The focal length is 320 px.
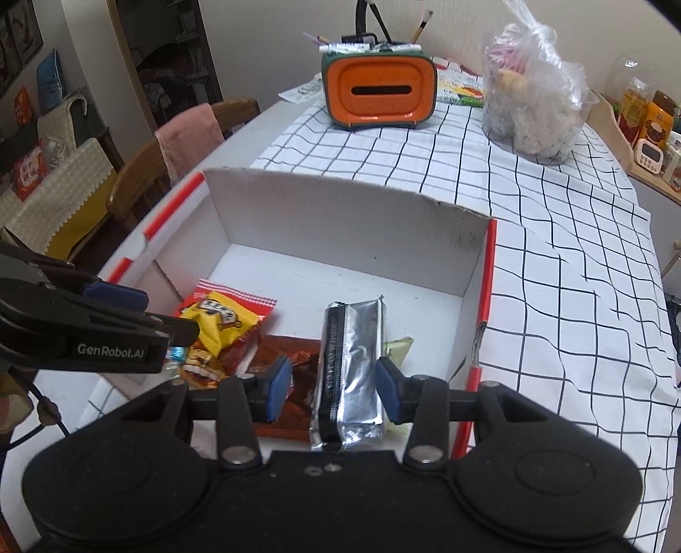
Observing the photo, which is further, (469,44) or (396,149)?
(469,44)

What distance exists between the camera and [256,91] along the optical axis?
970 millimetres

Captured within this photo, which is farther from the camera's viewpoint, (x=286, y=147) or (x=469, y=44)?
(x=469, y=44)

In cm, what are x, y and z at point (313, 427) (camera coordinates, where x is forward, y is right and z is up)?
(19.2, -1.4, -8.9)

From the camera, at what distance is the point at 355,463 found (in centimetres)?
5.5

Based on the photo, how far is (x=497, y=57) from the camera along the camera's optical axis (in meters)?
0.358

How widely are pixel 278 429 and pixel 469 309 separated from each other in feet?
0.548

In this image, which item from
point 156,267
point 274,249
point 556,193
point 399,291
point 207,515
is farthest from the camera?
point 556,193

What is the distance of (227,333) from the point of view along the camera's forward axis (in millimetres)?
250

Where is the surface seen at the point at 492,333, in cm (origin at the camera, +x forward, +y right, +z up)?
(27.6, 15.1, -4.1)

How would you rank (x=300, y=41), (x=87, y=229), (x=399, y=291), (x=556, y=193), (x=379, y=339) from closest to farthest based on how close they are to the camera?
(x=379, y=339)
(x=399, y=291)
(x=556, y=193)
(x=300, y=41)
(x=87, y=229)

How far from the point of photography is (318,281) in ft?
1.077

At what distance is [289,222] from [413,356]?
0.175 metres

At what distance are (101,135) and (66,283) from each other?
6.092 feet

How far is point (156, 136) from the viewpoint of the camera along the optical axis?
55.6 cm

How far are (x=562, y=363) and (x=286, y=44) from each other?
1076 millimetres

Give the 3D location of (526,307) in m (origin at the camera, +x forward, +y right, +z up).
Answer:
(0.285, 0.197, -0.018)

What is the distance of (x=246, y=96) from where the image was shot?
1000 millimetres

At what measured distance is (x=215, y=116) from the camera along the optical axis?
62.9 cm

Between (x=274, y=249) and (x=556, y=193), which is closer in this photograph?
(x=274, y=249)

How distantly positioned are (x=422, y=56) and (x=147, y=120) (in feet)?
6.643

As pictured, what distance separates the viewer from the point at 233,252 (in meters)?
0.365

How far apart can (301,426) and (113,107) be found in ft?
6.981
